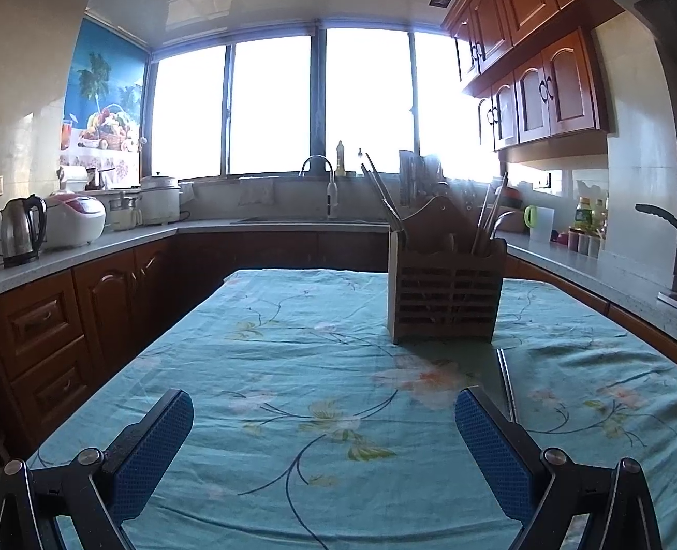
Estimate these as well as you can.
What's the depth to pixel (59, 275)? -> 0.69 m
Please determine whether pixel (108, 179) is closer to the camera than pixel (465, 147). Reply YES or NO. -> YES
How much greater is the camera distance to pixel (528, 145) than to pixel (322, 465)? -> 1.12 m
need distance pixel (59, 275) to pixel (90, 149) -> 1.24 m
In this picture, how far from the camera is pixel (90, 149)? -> 1.39 m
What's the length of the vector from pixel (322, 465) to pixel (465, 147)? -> 2.22 m
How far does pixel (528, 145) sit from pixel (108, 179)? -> 2.37 m
